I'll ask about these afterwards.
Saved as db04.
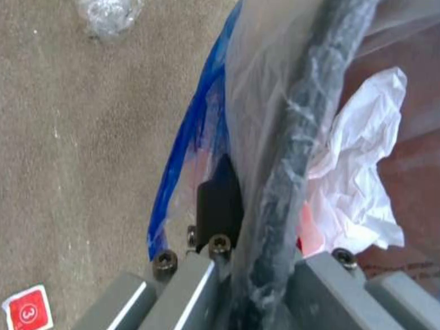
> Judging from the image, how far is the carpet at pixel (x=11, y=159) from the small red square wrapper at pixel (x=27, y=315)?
6 inches
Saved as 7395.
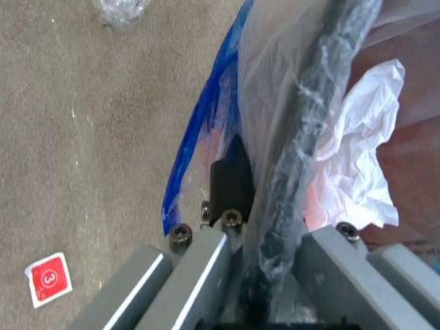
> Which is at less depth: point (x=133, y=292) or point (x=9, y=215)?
point (x=133, y=292)
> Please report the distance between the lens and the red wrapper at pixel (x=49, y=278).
15 inches
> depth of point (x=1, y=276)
14 inches
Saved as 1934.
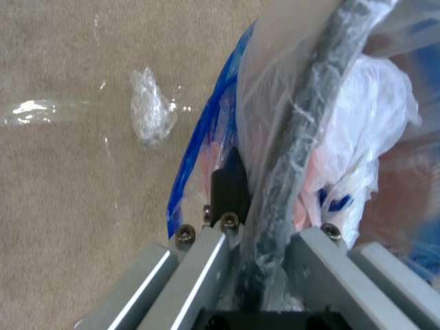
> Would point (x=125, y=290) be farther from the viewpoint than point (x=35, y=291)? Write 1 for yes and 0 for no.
0
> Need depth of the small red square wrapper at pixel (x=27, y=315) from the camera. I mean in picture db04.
14 inches
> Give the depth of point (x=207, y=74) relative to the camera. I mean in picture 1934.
20 inches
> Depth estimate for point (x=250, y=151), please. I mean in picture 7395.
5 inches
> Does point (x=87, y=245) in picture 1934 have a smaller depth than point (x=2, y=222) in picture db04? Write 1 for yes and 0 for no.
0
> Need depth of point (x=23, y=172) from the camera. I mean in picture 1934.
16 inches
